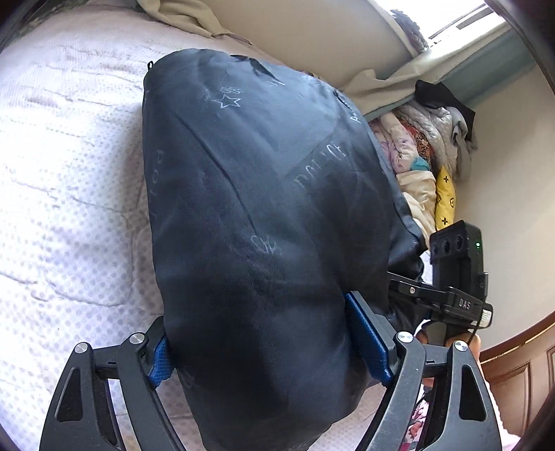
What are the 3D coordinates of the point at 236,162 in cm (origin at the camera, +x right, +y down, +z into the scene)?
(-1.9, -2.9, 9.8)

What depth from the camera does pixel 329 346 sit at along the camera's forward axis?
0.285 feet

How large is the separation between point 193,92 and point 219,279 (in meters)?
0.117

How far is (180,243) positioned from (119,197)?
10.3 centimetres

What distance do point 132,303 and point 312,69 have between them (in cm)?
101.3

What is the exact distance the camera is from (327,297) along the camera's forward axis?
0.318 feet

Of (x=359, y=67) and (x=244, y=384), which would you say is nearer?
(x=244, y=384)

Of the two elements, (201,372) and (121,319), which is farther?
(121,319)

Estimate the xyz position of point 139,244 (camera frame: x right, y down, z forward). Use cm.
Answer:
(-10.0, 1.3, 13.4)

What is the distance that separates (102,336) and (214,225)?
0.103m

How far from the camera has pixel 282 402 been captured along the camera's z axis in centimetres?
6.6

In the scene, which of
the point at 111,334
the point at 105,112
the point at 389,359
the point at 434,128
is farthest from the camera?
the point at 434,128

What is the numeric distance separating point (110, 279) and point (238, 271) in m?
0.099

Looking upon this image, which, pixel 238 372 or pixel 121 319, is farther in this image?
pixel 121 319

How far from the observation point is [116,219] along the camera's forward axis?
129 millimetres

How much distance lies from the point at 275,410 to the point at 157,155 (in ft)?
0.452

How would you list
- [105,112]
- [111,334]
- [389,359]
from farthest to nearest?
[105,112]
[111,334]
[389,359]

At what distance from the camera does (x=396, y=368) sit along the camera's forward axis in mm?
56

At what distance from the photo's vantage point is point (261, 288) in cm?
8.0

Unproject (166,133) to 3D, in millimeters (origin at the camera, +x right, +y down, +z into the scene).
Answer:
(-62, -53, 103)

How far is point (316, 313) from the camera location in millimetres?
89

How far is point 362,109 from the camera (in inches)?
30.13

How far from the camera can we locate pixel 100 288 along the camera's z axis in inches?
3.89
